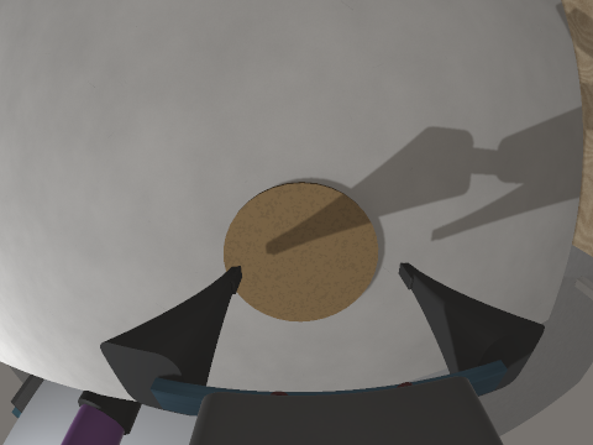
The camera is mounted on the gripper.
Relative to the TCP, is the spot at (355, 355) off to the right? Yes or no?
yes
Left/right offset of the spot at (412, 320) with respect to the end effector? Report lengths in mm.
Best guess: 75 mm to the right.
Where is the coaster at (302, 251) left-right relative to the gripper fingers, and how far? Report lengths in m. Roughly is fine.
Best guess: 0.01 m to the left.
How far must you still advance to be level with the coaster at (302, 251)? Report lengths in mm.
Approx. 15 mm.
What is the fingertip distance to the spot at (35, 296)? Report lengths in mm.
308 mm from the fingertips.
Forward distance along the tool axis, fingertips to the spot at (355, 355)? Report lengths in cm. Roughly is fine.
It's 2 cm.
